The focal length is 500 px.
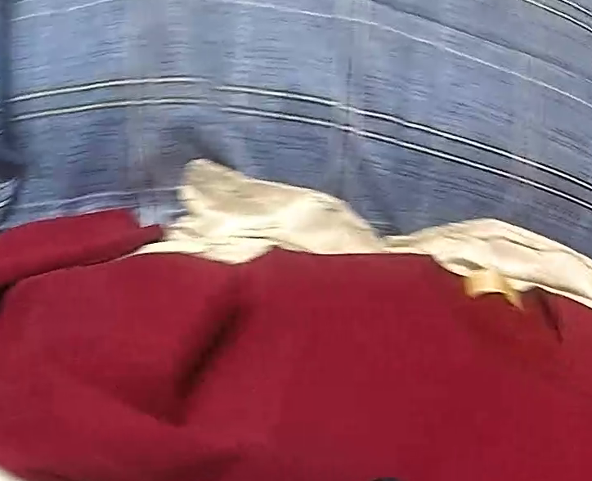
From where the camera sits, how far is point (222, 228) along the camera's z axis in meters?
0.368

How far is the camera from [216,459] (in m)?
0.177

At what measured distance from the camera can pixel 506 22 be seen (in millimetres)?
408

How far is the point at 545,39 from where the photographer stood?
0.414 metres

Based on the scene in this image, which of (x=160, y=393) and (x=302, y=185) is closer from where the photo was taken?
(x=160, y=393)

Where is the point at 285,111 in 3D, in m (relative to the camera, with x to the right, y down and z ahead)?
(-0.005, -0.103, 0.394)

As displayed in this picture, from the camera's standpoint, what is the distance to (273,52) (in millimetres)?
385

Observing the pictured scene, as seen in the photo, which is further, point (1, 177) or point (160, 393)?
point (1, 177)

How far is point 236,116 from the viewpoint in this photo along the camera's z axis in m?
0.389

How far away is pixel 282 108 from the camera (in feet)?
1.291

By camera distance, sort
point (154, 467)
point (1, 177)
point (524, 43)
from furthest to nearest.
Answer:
point (524, 43) → point (1, 177) → point (154, 467)

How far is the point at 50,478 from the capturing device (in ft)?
0.552

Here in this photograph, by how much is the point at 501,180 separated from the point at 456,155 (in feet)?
0.167

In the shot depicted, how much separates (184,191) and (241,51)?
0.410ft

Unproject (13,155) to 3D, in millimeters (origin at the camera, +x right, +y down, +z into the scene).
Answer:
(-222, -78, 359)

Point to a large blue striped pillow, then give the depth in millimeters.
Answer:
(284, 29), 384 millimeters

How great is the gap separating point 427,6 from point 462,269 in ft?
0.733

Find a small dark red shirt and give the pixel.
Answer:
(366, 389)

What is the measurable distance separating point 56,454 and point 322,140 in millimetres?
309
